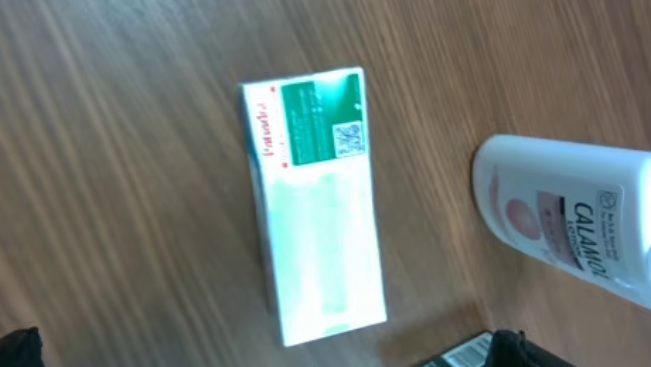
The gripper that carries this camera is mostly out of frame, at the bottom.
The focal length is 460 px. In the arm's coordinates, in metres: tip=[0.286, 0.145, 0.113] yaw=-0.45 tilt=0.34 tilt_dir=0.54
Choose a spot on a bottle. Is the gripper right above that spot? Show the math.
Bottle: at (607, 210)
Going straight down, the gripper lands at: (213, 217)
Gap right in the image: about 0.133 m
Gap up in the image: about 0.017 m
Image right, in the arm's axes = (cos(yaw), sin(yaw)) = (cos(-0.45), sin(-0.45)) = (0.900, -0.435)
Image up, in the arm's axes = (-sin(yaw), cos(yaw)) = (0.435, 0.900)
Move = gap right * image right + gap up * image up = 0.133 * (0.900, -0.435) + 0.017 * (0.435, 0.900) = (0.127, -0.043) m
Goal = tip + move = (0.286, 0.145) + (0.127, -0.043) = (0.413, 0.102) m
Distance to move = sqrt(0.127^2 + (-0.043)^2) = 0.134 m
Lined up (within 0.02 m)? 0.134 >= 0.02, so no
